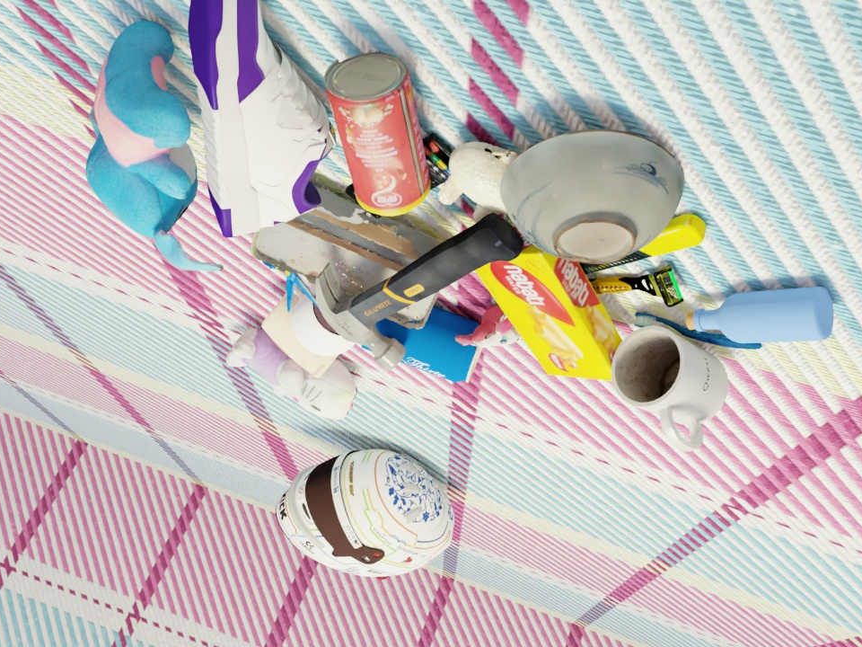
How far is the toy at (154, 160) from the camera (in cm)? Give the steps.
Opposite edges: (132, 23), (184, 269)
Actual size ≈ 22.8 cm
Size in the image = √((184 - 132)² + (269 - 23)²) = 251 px
Focal length ≈ 820 px
Depth = focal length · actual size / size in the image = 820 · 22.8 / 251 = 74.5 cm
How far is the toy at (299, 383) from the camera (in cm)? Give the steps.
Opposite edges: (236, 340), (353, 404)
Actual size ≈ 20.7 cm
Size in the image = √((353 - 236)² + (404 - 340)²) = 133 px
Depth = focal length · actual size / size in the image = 820 · 20.7 / 133 = 127.6 cm
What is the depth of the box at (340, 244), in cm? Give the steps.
Opposite edges: (255, 233), (430, 311)
Actual size ≈ 21.0 cm
Size in the image = √((430 - 255)² + (311 - 233)²) = 192 px
Depth = focal length · actual size / size in the image = 820 · 21.0 / 192 = 89.7 cm
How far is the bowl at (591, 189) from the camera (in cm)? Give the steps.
Opposite edges: (500, 192), (683, 192)
Actual size ≈ 14.8 cm
Size in the image = 683 - 500 = 183 px
Depth = focal length · actual size / size in the image = 820 · 14.8 / 183 = 66.3 cm
